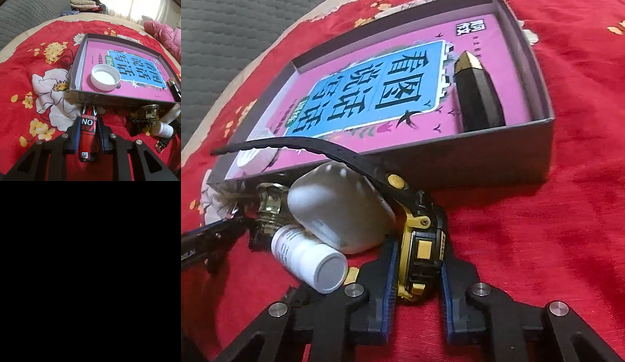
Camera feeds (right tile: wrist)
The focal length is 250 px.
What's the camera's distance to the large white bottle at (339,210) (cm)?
11.6

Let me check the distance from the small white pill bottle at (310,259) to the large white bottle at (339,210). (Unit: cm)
3.1

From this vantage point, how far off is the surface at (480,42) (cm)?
19.5

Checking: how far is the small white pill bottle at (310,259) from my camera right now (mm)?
118

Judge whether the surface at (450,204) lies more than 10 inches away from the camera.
No.

